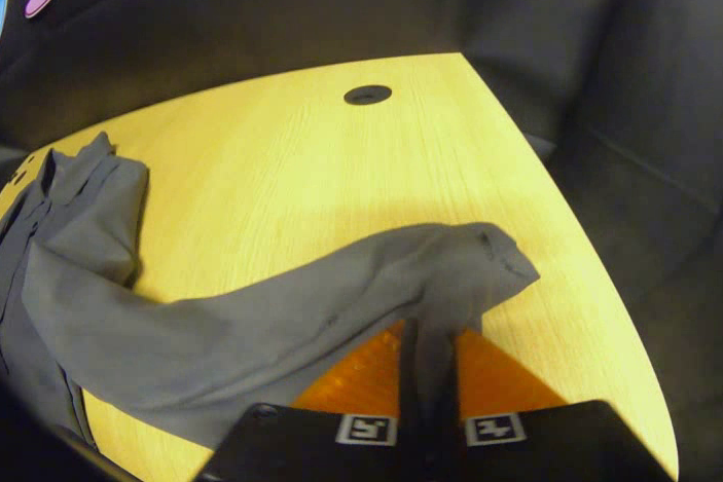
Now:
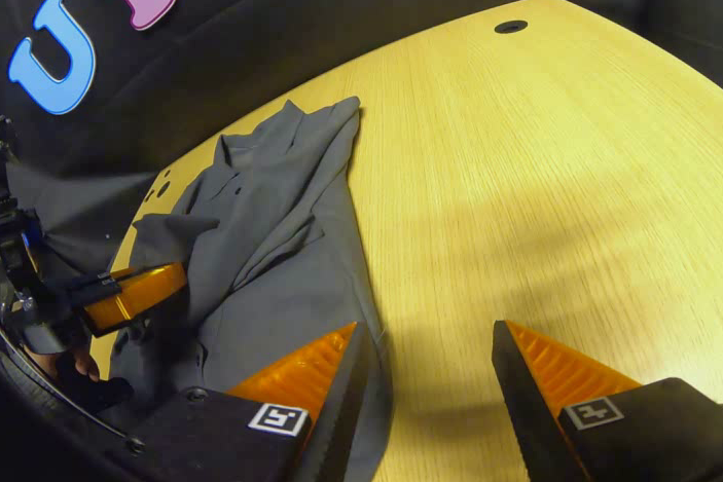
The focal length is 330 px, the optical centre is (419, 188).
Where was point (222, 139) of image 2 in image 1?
[52, 152]
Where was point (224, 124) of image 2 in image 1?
[79, 129]
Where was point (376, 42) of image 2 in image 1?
[220, 76]
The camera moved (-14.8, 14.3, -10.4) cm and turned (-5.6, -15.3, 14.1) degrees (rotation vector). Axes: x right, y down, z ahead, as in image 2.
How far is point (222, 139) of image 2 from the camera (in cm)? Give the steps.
In image 1: (52, 152)
Lens distortion: too large to triangulate
Depth by eye: about 52.6 cm
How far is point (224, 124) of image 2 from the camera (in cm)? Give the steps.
In image 1: (79, 129)
Lens distortion: too large to triangulate
Depth by eye: about 65.3 cm
